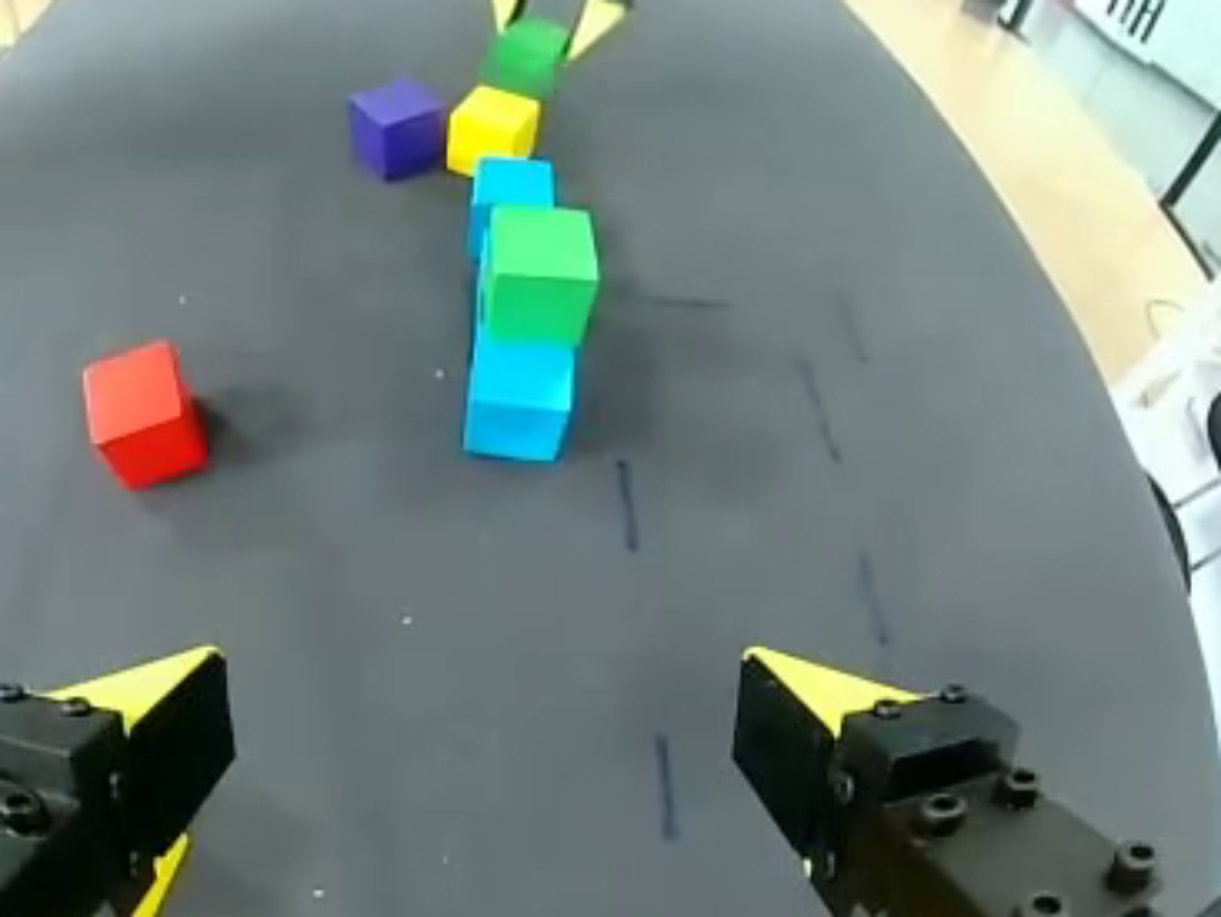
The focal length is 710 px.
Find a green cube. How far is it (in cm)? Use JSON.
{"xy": [535, 271], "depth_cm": 19.0}
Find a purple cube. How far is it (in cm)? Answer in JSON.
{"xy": [401, 118], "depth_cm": 27.5}
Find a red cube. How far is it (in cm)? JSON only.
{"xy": [141, 411], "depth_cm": 18.6}
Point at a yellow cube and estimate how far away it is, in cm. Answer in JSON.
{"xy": [498, 121], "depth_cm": 27.8}
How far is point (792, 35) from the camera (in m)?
0.447
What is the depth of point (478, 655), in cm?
19.0
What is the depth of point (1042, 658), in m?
0.200
